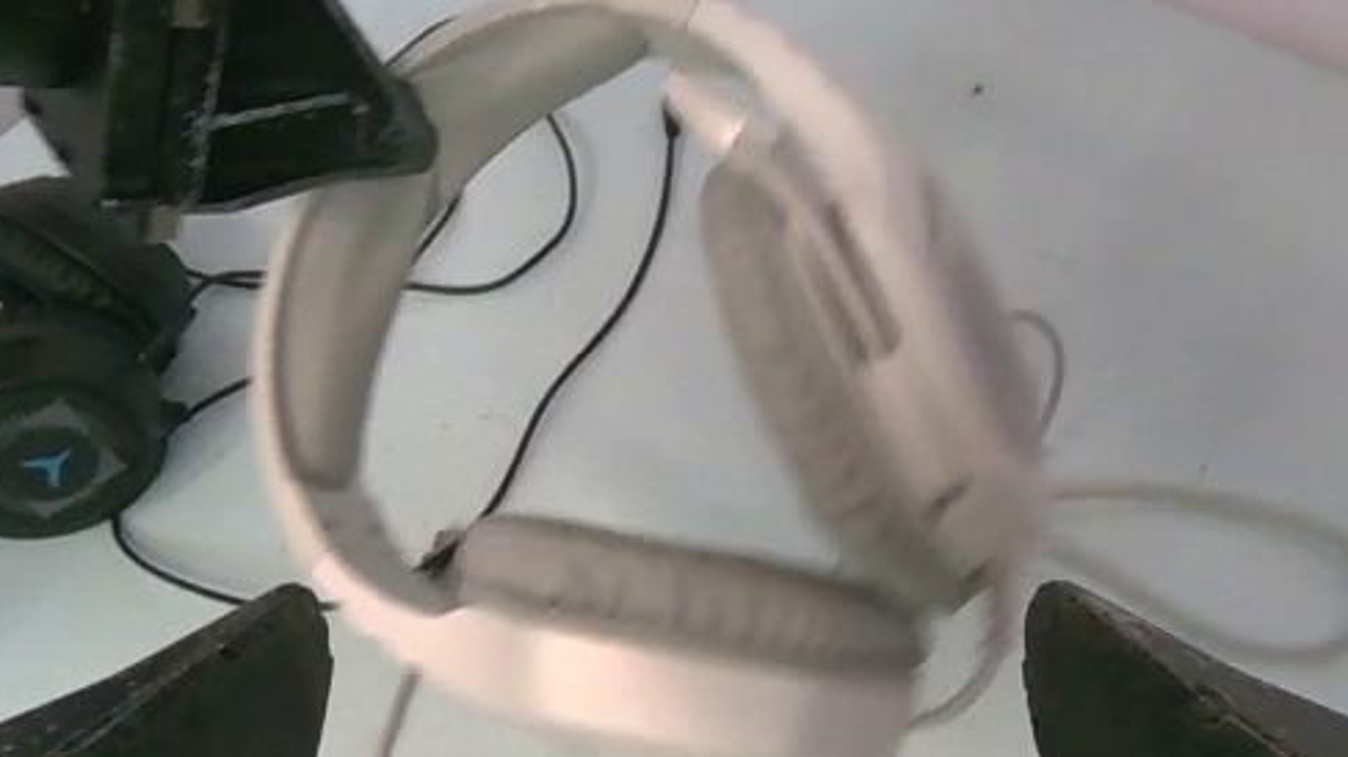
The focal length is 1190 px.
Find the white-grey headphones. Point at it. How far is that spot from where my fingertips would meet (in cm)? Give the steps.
Where the fingertips would meet: pixel (669, 609), depth: about 14.9 cm
White-grey headphones: pixel (727, 658), depth: about 24.7 cm
Forward = object depth - fingertip depth = 24.7 - 14.9 = 9.8 cm
Right of the fingertips: about 1.1 cm
Down from the fingertips: about 2.2 cm
Distance = sqrt(forward^2 + right^2 + down^2) = sqrt(9.8^2 + 1.1^2 + 2.2^2) = 10.1 cm
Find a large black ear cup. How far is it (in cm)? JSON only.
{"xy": [34, 415], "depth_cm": 46.3}
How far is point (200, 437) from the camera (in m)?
0.547
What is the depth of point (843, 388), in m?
0.248
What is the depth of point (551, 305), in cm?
56.1
